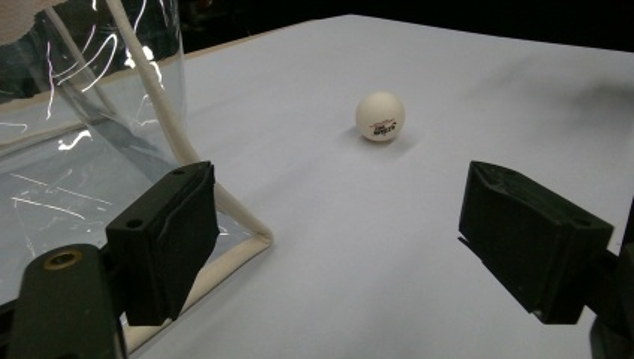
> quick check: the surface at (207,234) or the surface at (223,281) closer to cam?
The surface at (207,234).
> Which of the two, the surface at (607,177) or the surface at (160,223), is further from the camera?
The surface at (607,177).
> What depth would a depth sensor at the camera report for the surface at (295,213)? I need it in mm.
210 mm.
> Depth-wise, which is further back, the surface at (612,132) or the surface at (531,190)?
The surface at (612,132).
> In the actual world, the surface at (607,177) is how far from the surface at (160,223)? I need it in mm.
302 mm.
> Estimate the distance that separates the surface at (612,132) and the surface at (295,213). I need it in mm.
302 mm.
